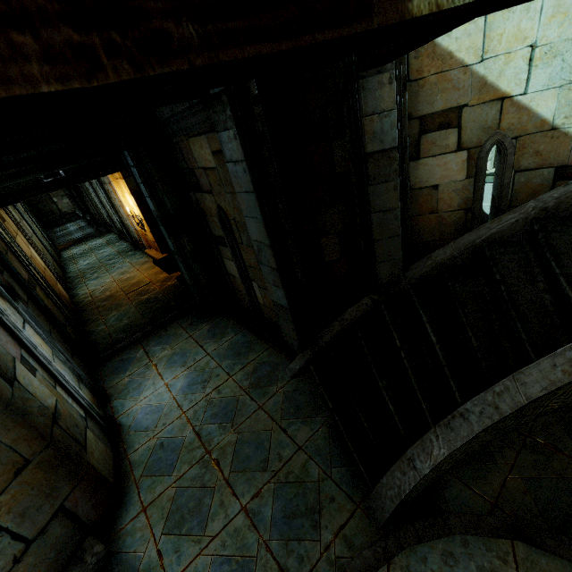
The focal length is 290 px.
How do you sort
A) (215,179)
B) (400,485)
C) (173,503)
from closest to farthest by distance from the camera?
1. (400,485)
2. (173,503)
3. (215,179)

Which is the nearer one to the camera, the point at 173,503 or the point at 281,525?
the point at 281,525

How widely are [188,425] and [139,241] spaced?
9589 millimetres

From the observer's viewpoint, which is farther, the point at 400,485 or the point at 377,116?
the point at 377,116

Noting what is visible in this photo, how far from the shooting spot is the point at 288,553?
2.92 metres

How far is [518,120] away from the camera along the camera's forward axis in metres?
3.16

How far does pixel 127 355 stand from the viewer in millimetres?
6496

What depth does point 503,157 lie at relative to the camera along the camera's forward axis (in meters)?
3.39

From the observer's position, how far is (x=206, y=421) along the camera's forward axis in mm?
4492

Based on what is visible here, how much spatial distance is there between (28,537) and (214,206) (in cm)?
464

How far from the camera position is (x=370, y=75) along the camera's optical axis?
2900 mm

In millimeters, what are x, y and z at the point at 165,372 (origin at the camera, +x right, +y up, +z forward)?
(-2394, -1717, 5695)

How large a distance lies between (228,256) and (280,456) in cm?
362

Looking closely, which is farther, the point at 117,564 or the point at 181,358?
the point at 181,358

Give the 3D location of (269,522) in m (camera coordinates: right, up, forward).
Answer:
(-0.18, -2.63, 3.18)

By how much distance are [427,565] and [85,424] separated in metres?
4.25

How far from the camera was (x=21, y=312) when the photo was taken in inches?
164

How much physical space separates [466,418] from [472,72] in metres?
3.48

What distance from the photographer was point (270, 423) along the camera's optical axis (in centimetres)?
420

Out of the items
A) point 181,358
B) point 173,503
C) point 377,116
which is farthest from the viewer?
point 181,358

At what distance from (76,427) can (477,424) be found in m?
4.42

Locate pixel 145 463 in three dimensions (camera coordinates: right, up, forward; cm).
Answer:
(-204, -257, 414)

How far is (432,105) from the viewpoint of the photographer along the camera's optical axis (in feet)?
10.8
